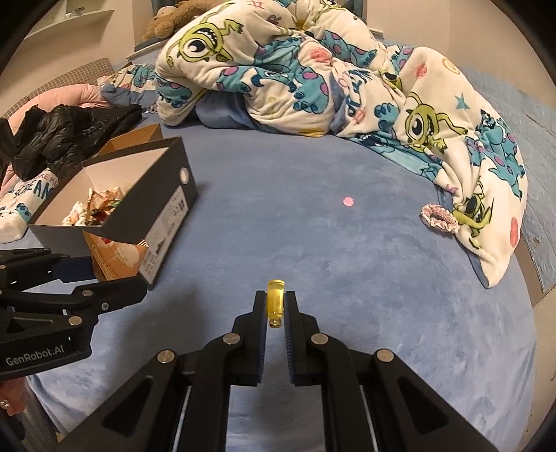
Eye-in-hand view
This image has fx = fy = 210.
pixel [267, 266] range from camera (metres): 0.266
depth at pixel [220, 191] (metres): 0.375
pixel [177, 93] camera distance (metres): 0.509
